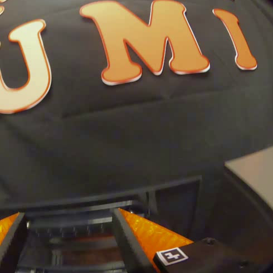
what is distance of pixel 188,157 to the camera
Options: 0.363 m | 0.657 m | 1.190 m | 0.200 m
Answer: 0.657 m
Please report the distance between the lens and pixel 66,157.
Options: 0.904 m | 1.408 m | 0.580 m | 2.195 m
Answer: 0.580 m
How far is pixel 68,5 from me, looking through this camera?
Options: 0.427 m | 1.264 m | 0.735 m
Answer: 0.427 m
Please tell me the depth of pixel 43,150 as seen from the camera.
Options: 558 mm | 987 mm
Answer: 558 mm
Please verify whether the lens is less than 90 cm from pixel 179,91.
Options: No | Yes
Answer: Yes
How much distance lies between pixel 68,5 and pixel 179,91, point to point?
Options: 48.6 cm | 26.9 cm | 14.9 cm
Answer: 48.6 cm
